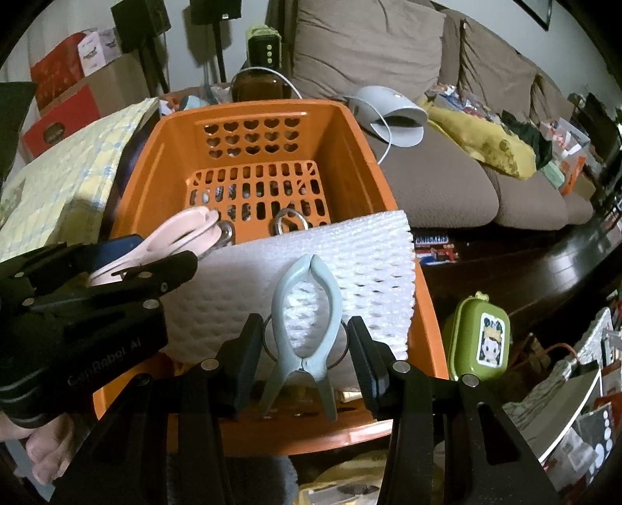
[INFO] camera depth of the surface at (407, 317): 13.1 cm
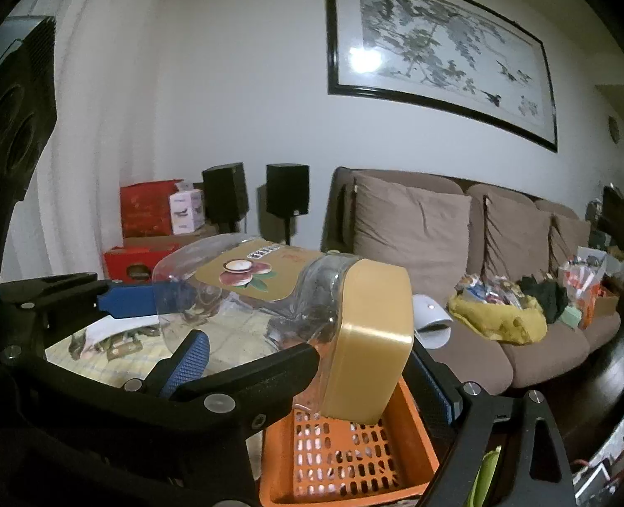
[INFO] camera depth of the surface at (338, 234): 120.8 cm
